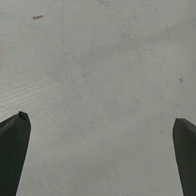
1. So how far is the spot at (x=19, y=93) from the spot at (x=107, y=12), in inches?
5.5 in
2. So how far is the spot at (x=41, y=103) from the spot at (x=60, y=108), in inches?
0.8 in
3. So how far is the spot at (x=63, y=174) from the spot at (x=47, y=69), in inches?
4.5 in
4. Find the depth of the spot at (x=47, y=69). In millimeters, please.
332 mm
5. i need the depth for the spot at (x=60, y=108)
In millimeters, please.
329 mm
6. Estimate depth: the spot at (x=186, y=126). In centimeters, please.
12.7 cm
